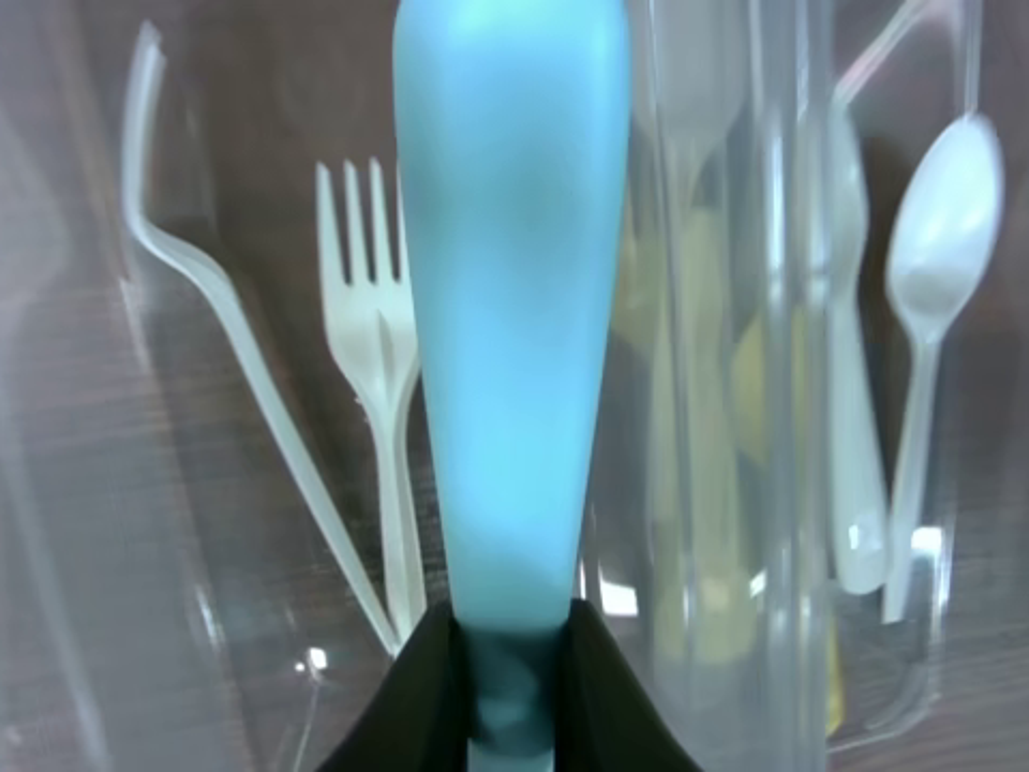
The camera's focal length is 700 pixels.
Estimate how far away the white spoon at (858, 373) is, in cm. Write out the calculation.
Actual size ~ 15.2 cm
Endpoints: (858, 146), (858, 592)
Size in the image = 592 - 146 = 446 px
Depth = focal length * actual size / size in the image = 700 * 15.2 / 446 = 23.9 cm
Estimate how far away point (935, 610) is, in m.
0.257
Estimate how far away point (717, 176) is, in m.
0.204
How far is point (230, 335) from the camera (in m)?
0.186
